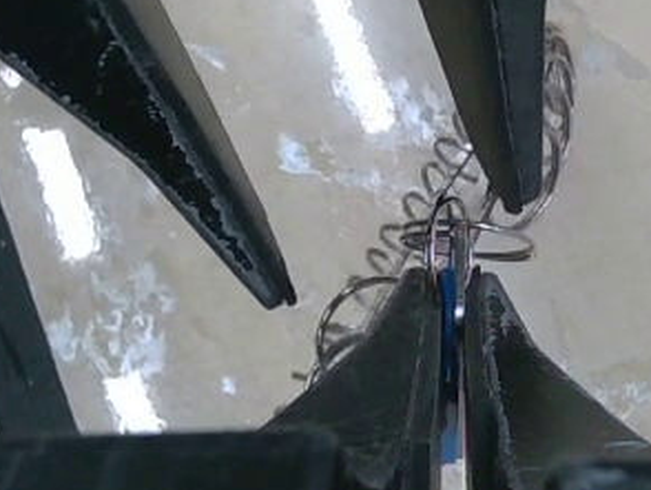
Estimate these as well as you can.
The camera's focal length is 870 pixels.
From this vantage point, how far off is point (27,72)?
~99 mm

How far away from the viewer does point (308,253) sit?
~446 mm

Depth estimate for point (16,123), please.
~461 mm

Point (304,182) and point (120,127): which one is nearer to the camera?
point (120,127)

